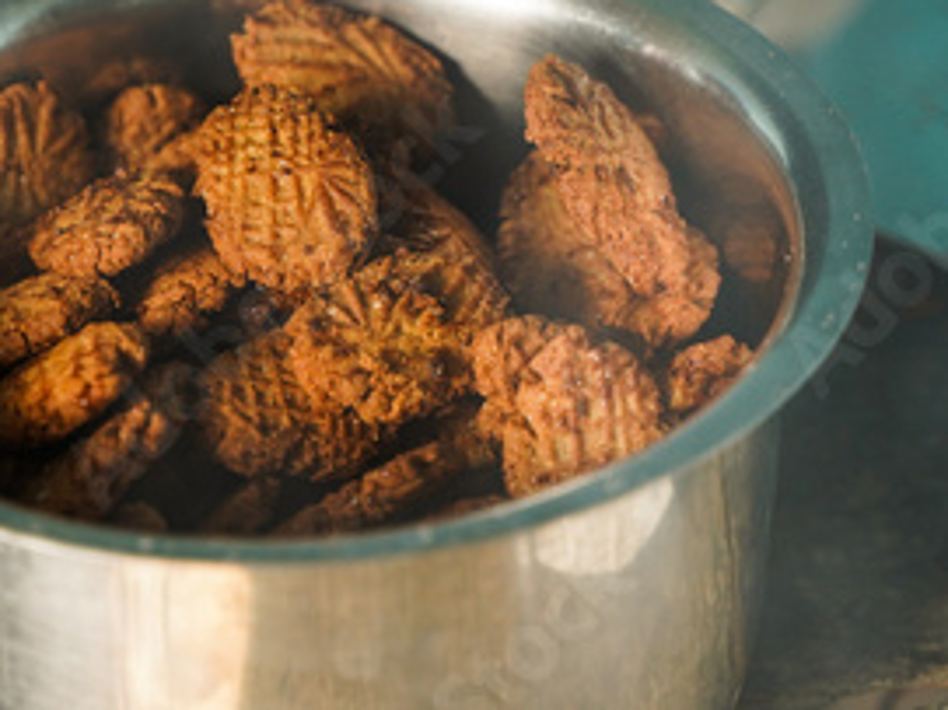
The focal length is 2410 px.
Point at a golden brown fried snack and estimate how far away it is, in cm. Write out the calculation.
Location: (610, 208)
Edge pixels: (536, 64), (680, 341)
Size in the image = √((680 − 536)² + (341 − 64)²) = 312 px
True size ≈ 6.5 cm
Distance from the camera = focal length × true size ÷ size in the image = 2410 × 6.5 ÷ 312 = 50.2 cm
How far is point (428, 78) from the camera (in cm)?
54.1
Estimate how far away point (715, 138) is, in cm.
51.6
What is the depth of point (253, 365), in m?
0.486
